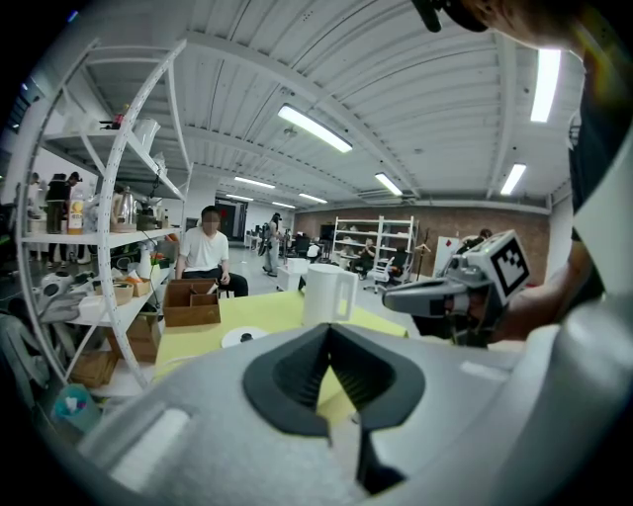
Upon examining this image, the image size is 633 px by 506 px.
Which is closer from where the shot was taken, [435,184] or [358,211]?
[435,184]

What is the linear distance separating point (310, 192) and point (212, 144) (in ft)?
11.452

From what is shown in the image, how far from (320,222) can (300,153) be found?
340.5 centimetres

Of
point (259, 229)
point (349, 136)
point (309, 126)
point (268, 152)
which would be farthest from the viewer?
point (259, 229)

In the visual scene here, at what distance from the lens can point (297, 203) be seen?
558.5 centimetres

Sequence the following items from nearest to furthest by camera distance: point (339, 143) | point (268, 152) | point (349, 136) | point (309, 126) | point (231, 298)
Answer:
point (231, 298) → point (309, 126) → point (339, 143) → point (349, 136) → point (268, 152)

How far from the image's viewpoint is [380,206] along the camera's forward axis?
4926 mm

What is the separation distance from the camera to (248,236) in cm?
538.9

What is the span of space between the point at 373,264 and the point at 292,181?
3.810m

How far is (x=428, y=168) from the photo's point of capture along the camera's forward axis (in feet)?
8.447

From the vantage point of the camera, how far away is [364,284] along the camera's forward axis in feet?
12.344

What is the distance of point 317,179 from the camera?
4.305 meters

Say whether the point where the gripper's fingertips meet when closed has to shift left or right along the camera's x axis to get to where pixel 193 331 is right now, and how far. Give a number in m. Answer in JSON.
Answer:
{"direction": "left", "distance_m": 0.420}

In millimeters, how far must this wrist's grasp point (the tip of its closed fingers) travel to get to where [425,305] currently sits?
130

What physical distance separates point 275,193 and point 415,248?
5.058m

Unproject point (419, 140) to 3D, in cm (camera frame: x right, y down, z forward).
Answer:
(157.5, -178.9, 185.8)

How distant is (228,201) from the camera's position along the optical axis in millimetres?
5008

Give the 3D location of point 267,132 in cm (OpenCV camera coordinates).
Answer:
(-102.0, -215.5, 223.1)

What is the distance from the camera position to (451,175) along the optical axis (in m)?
2.519

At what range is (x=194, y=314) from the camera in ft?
1.241

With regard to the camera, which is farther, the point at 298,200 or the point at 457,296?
the point at 298,200

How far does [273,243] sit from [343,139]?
265.3 cm

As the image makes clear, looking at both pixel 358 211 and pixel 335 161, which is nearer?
pixel 335 161

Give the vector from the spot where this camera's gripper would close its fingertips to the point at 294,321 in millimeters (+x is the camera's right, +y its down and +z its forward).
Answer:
(-121, 227, 435)

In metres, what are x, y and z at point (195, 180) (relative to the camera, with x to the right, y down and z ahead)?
(-4.370, -2.392, 3.908)

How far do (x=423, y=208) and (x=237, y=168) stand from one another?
5.724 meters

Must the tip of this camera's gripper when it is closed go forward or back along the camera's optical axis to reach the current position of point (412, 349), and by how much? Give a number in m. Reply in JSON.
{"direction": "back", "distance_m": 0.049}
